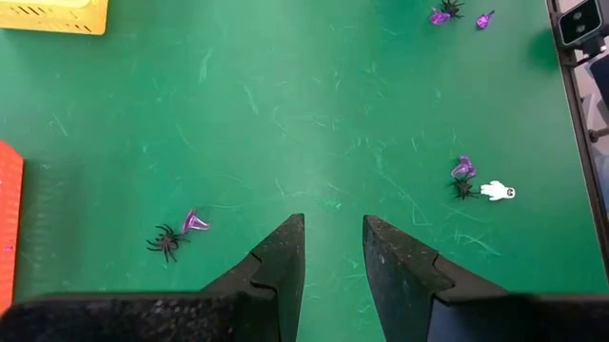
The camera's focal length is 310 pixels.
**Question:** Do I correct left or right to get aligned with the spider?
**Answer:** Left

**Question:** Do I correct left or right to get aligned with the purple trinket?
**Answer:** Left

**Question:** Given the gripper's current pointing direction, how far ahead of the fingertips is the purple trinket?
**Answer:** 147 millimeters

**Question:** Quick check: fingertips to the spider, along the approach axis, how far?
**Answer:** 133 millimeters

